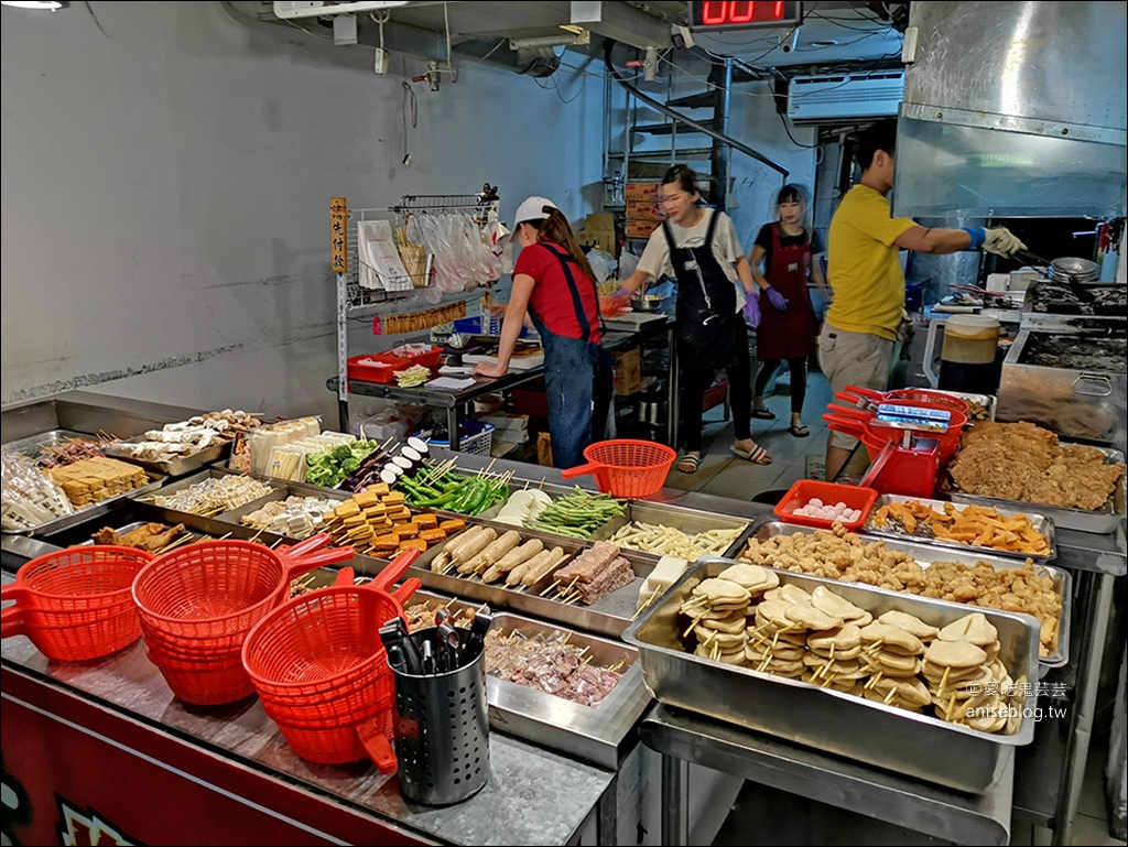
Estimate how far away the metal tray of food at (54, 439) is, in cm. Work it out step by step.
Edge pixels: (7, 453), (92, 433)
True span ≈ 32.4 cm
Span in the image = sqrt((92 - 7)^2 + (453 - 433)^2) = 87 px
Focal length ≈ 820 px
Depth = focal length * true span / span in the image = 820 * 32.4 / 87 = 305.4 cm
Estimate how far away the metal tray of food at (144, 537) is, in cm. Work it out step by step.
Edge pixels: (94, 533), (208, 539)
True span ≈ 33.1 cm
Span in the image = sqrt((208 - 94)^2 + (539 - 533)^2) = 114 px
Depth = focal length * true span / span in the image = 820 * 33.1 / 114 = 238.1 cm
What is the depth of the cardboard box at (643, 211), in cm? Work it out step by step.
Edge pixels: (625, 213), (662, 213)
True span ≈ 34.9 cm
Span in the image = 662 - 625 = 37 px
Depth = focal length * true span / span in the image = 820 * 34.9 / 37 = 773.5 cm
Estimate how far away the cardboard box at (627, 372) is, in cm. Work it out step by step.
Edge pixels: (627, 349), (627, 396)
True span ≈ 33.8 cm
Span in the image = 396 - 349 = 47 px
Depth = focal length * true span / span in the image = 820 * 33.8 / 47 = 589.7 cm
